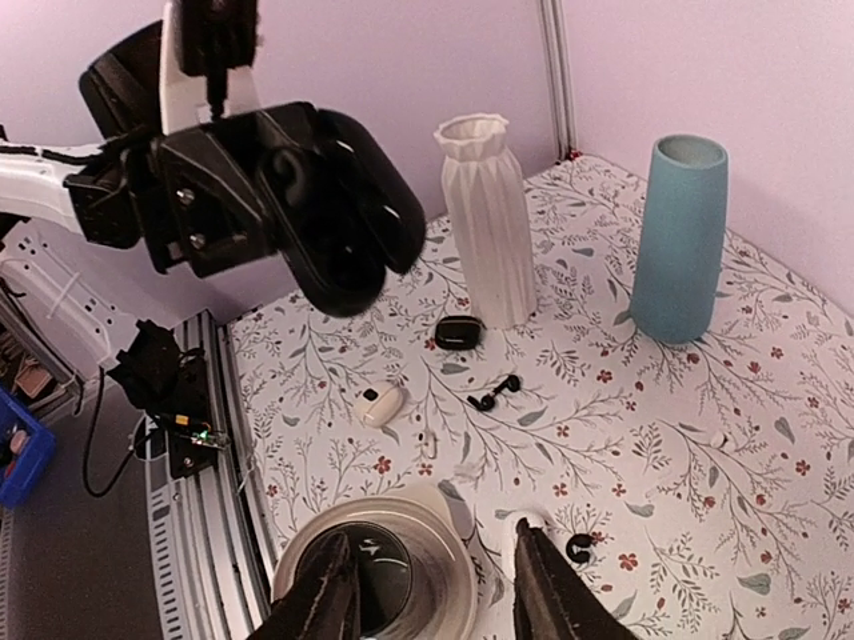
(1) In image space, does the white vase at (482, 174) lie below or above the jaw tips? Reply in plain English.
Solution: The white vase at (482, 174) appears above the jaw tips in the camera image.
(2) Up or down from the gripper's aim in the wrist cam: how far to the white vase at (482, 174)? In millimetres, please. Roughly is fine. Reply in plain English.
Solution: For the arm to point straight at the white vase at (482, 174), its up/down shift in the gripper's own frame is 36 mm up.
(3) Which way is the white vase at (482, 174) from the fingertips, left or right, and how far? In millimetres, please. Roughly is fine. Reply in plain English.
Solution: I need to move sideways to line up with the white vase at (482, 174), and the move is 48 mm to the right.
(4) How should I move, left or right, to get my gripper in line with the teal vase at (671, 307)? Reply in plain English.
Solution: The teal vase at (671, 307) is positioned to the gripper's right.
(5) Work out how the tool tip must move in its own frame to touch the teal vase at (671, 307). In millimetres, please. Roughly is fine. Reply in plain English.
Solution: The TCP reaches the teal vase at (671, 307) after a tool-frame translation of 249 mm to the right, 83 mm down and 324 mm forward.
